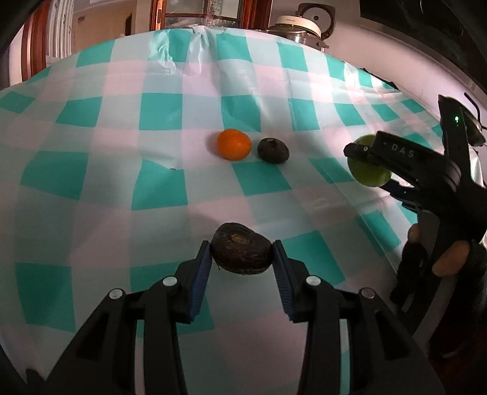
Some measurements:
**Question:** Should the cloth at [115, 184] be moved right or left so that it lands in the horizontal middle of the photo?
**Answer:** right

**Question:** Keeping the green fruit at [369, 174] where it is, which way must the orange citrus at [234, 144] be moved to reach it, right or left?
**Answer:** right

**Question:** Looking at this image, is the orange citrus too wide for a gripper whose fingers open to 2.4 inches? True or false?
**Answer:** false

**Question:** Is the cloth at [115, 184] supposed to come closer to the camera or go farther from the camera to get to the orange citrus?
**Answer:** farther

